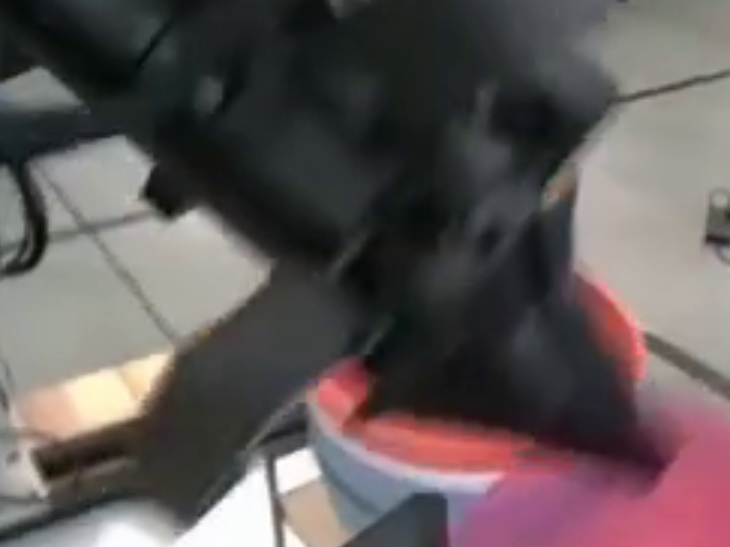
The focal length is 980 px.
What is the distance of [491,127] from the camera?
24.1 centimetres

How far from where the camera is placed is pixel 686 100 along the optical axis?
463.3cm

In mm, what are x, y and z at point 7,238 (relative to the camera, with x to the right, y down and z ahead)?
(-577, -51, 1731)

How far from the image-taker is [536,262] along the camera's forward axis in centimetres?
25.3

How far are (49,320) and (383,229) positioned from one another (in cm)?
271.6

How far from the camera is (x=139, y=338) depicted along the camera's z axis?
107.43 inches

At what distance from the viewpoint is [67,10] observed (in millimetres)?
255

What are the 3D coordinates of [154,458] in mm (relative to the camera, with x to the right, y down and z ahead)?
(-46, 42, 225)

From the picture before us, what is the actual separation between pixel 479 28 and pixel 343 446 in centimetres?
23.1

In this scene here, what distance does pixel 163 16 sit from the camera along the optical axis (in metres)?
0.248

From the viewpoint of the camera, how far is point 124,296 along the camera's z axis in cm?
293.8

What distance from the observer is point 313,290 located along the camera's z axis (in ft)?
0.695

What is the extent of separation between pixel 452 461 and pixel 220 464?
195mm

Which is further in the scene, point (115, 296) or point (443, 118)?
point (115, 296)

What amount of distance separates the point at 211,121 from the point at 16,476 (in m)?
0.596

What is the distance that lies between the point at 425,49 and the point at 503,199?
0.041 metres

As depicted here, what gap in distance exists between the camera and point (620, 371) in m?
0.262

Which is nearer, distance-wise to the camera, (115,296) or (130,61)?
(130,61)

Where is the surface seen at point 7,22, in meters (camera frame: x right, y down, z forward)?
(-0.087, -0.061, 0.267)

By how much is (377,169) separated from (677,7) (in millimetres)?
6166
